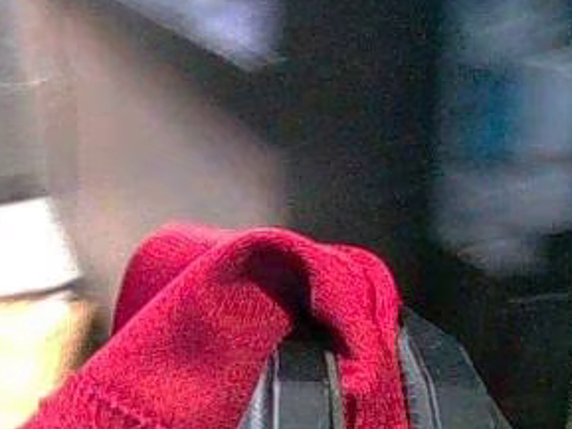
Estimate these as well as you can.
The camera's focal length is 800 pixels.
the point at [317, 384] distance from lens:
0.088m.
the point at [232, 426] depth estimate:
0.091m.
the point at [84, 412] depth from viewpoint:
0.093m.
